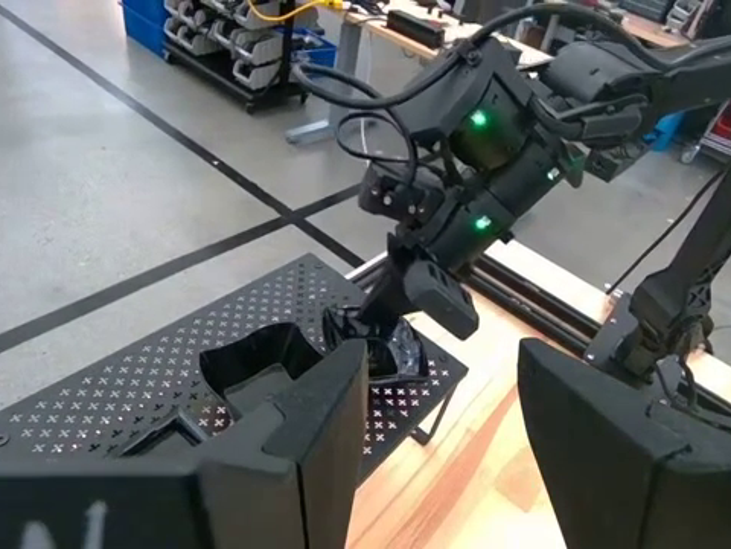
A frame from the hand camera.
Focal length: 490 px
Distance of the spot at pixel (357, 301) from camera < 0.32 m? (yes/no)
No
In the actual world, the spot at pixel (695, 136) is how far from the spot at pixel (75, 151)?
Approximately 4.12 m
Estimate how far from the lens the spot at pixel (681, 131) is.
Approximately 3.67 m
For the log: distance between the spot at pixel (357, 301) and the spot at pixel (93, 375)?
Approximately 0.24 m
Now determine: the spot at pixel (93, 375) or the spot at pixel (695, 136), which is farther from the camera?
The spot at pixel (695, 136)
